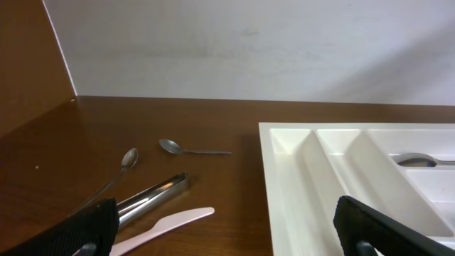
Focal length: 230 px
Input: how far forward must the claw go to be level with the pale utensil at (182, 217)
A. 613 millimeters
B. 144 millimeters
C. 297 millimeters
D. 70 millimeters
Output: B.
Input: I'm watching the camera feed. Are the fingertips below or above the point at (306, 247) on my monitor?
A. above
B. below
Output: A.
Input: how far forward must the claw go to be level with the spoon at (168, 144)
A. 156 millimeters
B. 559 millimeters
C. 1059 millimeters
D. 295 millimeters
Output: D.
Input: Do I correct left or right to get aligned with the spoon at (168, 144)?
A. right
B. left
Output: B.
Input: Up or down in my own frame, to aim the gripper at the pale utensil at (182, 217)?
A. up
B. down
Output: B.
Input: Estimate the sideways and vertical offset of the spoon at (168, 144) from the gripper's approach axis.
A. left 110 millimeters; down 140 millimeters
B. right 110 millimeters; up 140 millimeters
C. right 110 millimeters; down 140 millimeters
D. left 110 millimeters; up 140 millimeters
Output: A.
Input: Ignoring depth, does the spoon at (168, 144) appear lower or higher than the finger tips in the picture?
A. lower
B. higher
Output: B.
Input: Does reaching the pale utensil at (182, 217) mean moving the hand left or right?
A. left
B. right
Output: A.
